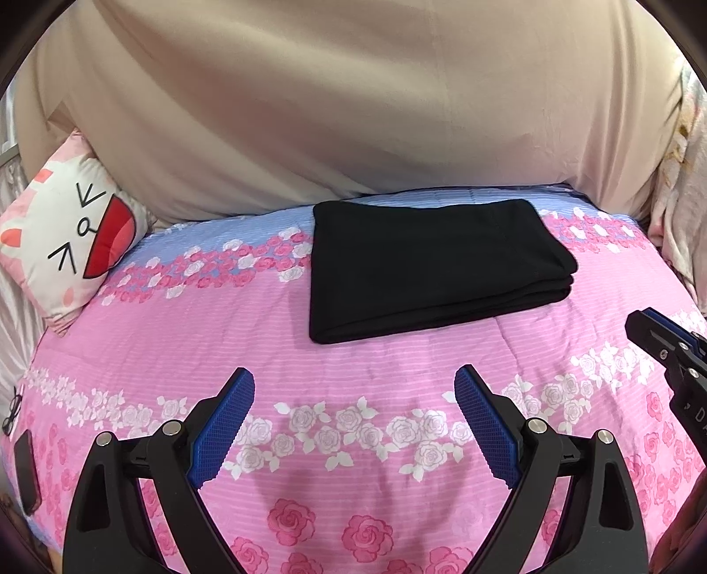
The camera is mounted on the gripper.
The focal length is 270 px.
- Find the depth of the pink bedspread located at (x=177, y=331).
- Looks like 29.1 cm.
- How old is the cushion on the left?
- The photo can't tell its age.
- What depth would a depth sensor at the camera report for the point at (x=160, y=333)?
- Roughly 29.2 cm.
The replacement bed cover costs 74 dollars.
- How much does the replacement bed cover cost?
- The replacement bed cover costs 74 dollars.
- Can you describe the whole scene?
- A folded black cloth lies on a pink, rose-patterned bed cover, with a cushion printed with a cartoon face at the left. Beige fabric hangs across the back, and two dark gripper fingers with blue pads reach in from the bottom.
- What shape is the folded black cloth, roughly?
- It is roughly rectangular, with a slightly slanted right side.
